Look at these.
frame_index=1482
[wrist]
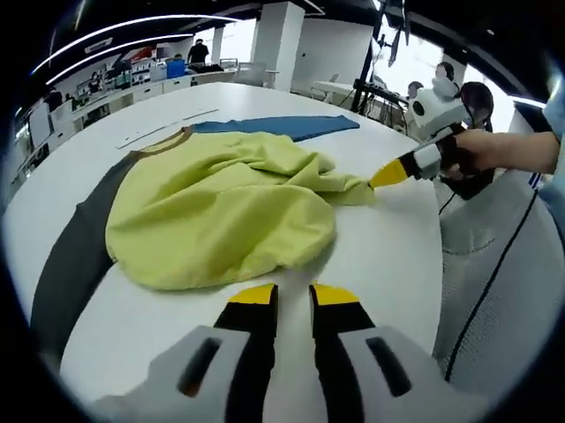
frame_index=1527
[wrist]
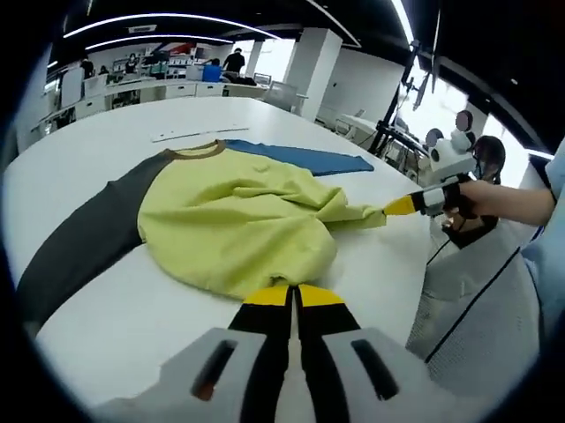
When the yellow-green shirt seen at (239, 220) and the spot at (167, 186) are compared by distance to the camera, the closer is the yellow-green shirt seen at (239, 220).
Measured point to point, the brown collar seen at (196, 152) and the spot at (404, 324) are 44.1 centimetres apart.
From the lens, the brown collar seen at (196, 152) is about 32.3 centimetres away.
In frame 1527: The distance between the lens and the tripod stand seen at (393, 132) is 73.3 centimetres.
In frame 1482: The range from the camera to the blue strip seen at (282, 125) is 37.9 centimetres.
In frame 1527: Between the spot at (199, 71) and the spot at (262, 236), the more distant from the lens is the spot at (199, 71).
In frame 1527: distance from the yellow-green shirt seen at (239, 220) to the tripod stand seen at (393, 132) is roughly 84.5 centimetres
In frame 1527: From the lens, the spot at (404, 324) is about 16.1 centimetres away.
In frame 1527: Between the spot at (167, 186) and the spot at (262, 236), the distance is 17.1 centimetres.
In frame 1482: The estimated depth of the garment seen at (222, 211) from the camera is 14.8 centimetres.
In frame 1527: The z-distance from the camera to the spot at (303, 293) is 9.9 centimetres.
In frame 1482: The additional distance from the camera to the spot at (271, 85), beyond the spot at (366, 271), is 313.0 centimetres.
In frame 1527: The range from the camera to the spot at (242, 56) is 346.5 centimetres.
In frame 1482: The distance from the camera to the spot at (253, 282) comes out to 13.2 centimetres.
